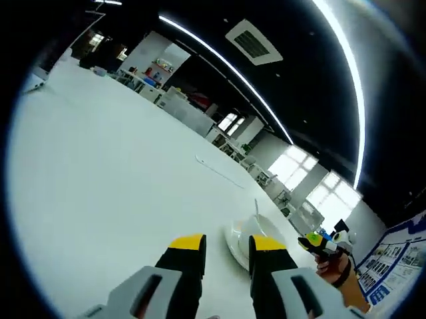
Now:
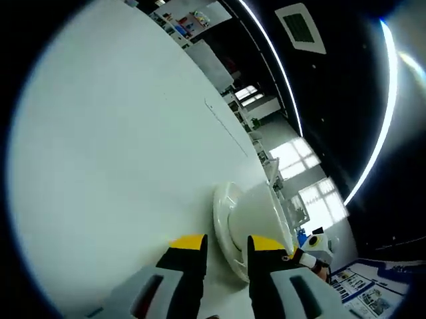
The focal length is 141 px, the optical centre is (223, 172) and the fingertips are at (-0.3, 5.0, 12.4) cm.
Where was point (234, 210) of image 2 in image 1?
[241, 237]
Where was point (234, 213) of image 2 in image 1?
[241, 239]
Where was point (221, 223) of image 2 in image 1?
[233, 247]
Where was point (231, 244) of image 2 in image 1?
[244, 258]
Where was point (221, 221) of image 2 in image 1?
[233, 246]
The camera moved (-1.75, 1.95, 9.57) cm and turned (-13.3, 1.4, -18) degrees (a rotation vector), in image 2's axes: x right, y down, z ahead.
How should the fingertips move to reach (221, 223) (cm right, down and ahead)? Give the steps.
Same point in image 1: (233, 247)
Lens distortion: too large to triangulate
Depth by eye ≈ 13.7 cm
Right of the camera ≈ -0.3 cm
Down from the camera ≈ 5.2 cm
Offset = (right, down, depth) - fingertips = (-0.3, 5.2, 13.7) - (-0.3, 5.0, 12.4) = (0.0, 0.2, 1.3) cm
Between the fingers? maybe
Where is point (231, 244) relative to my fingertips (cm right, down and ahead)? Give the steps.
Same point in image 1: (244, 258)
Lens distortion: too large to triangulate
Depth by eye ≈ 13.4 cm
Right of the camera ≈ 0.8 cm
Down from the camera ≈ 7.6 cm
Offset = (right, down, depth) - fingertips = (0.8, 7.6, 13.4) - (-0.3, 5.0, 12.4) = (1.1, 2.6, 1.0) cm
Between the fingers? no
